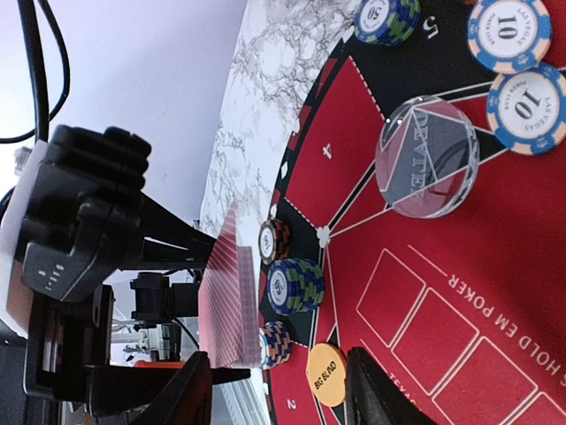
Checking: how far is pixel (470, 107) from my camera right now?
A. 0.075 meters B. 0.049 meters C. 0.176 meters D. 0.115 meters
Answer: D
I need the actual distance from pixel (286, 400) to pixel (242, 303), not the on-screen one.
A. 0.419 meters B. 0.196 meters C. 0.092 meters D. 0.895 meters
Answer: B
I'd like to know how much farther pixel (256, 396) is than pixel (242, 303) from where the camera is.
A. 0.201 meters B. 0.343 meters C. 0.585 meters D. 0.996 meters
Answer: A
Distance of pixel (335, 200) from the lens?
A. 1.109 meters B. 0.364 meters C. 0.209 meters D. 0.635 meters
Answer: C
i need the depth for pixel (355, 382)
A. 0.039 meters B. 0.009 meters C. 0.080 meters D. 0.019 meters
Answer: C
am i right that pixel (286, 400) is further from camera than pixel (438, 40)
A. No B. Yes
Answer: B
